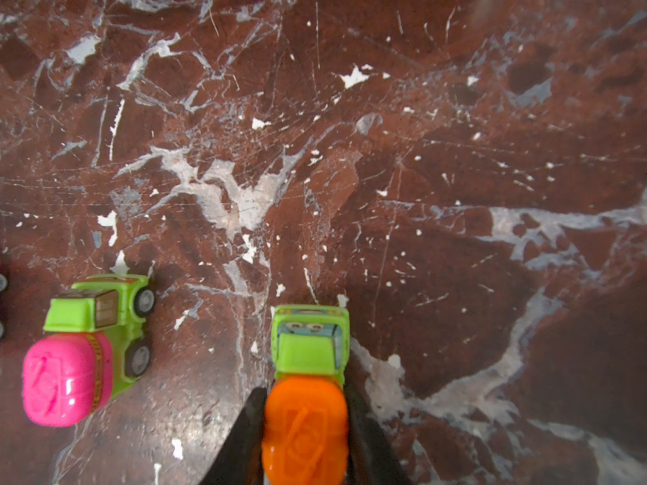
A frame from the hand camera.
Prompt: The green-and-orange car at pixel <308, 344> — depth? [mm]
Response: The green-and-orange car at pixel <308, 344> sits about 86 mm away.

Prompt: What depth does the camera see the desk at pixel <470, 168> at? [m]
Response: Around 0.123 m.

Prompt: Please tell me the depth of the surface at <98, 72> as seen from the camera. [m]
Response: Looks like 0.145 m.

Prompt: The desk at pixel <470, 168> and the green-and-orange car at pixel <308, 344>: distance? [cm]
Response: Best guess: 9.7 cm.

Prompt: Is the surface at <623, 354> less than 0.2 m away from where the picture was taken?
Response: yes

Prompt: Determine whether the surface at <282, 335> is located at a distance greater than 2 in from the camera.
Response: yes

